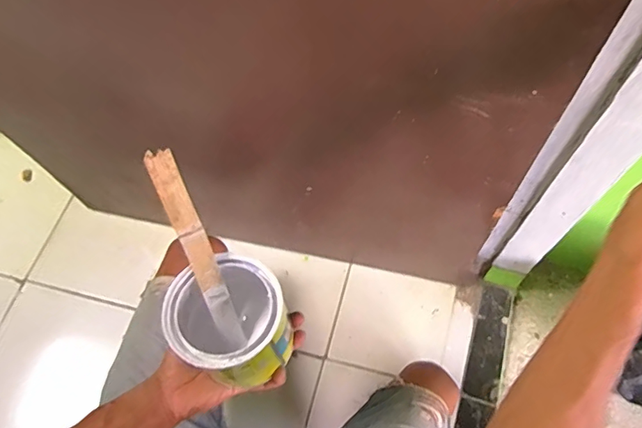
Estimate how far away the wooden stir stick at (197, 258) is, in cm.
44.1
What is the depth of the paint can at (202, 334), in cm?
48.1
